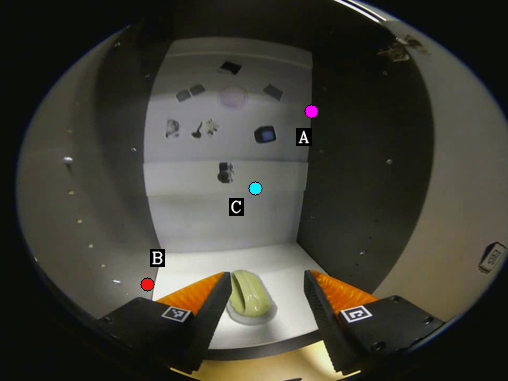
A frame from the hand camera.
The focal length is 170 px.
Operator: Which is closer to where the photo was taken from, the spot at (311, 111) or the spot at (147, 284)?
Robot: The spot at (147, 284)
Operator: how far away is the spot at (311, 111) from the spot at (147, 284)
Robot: 528 millimetres
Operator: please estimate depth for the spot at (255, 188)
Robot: 361 millimetres
